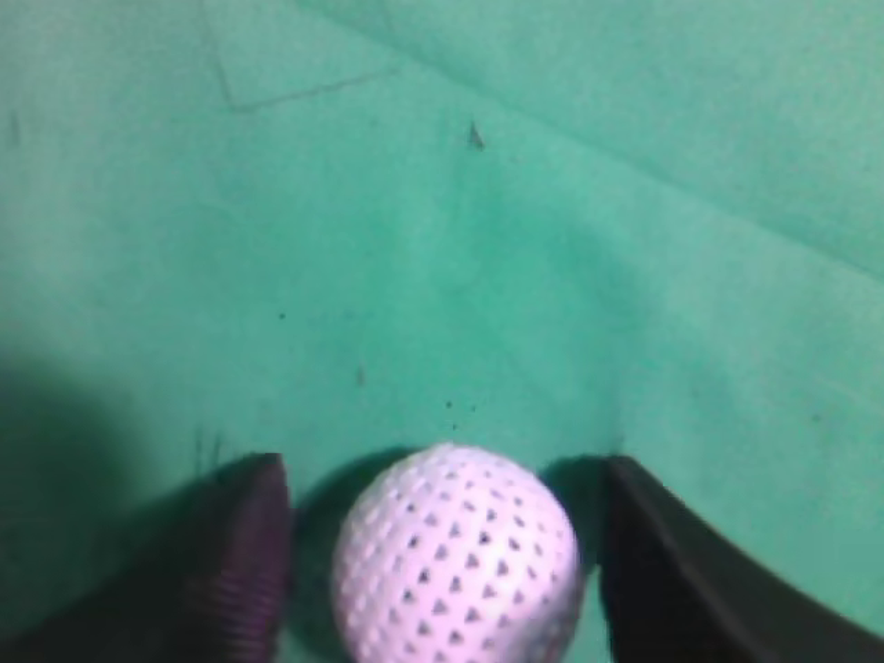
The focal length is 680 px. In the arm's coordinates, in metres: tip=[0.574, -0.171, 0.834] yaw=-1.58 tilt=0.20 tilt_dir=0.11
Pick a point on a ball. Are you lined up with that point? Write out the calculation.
Ball: pixel (457, 561)
Where the gripper would land: (438, 448)
Offset right in the image ≈ 0.003 m
Offset up in the image ≈ -0.006 m
Image right, in the arm's axes = (cos(yaw), sin(yaw)) = (cos(-1.58), sin(-1.58)) = (-0.009, -1.000)
Image up, in the arm's axes = (-sin(yaw), cos(yaw)) = (1.000, -0.009)
Move = offset right · image right + offset up · image up = 0.003 · (-0.009, -1.000) + (-0.006) · (1.000, -0.009) = (-0.006, -0.003) m
Target = tip + move = (0.574, -0.171) + (-0.006, -0.003) = (0.568, -0.174) m
Length of the move = √((-0.006)² + (-0.003)²) = 0.007 m
Lined up (within 0.02 m)? 0.007 < 0.02, so yes
